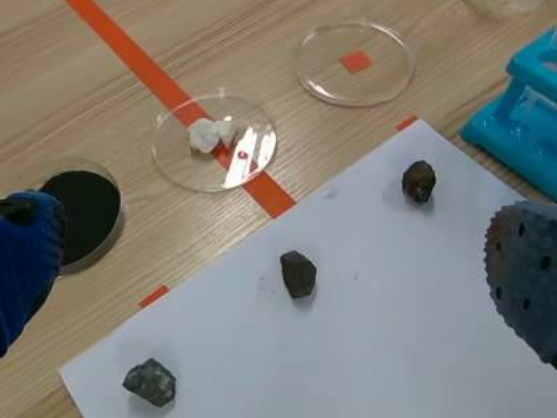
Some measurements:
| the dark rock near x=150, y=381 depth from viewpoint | 27 cm |
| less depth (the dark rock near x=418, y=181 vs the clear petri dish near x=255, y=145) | the dark rock |
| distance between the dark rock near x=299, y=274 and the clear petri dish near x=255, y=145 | 11 cm |
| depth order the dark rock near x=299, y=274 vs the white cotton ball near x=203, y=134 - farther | the white cotton ball |
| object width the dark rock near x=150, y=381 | 2 cm |
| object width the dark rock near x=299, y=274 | 2 cm |
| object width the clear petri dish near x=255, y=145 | 9 cm |
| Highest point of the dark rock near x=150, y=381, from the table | 2 cm |
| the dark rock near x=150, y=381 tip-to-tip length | 3 cm |
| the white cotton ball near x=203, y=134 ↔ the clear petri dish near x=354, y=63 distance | 14 cm |
